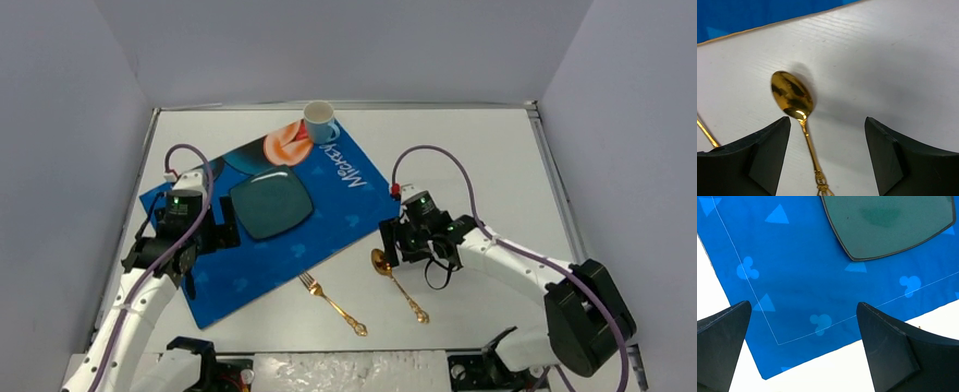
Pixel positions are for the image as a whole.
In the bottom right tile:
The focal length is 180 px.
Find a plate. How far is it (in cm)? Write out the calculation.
Location: (885, 213)
Opposite edges: (827, 216), (955, 216)
Size in pixels = 955 - 827 = 128 px
Actual size ≈ 18.9 cm
Depth = focal length × actual size / size in pixels = 180 × 18.9 / 128 = 26.6 cm
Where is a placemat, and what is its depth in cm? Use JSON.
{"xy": [793, 263], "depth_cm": 27.3}
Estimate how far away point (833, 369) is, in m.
0.296
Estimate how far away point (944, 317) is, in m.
0.296
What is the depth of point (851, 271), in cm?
27.8
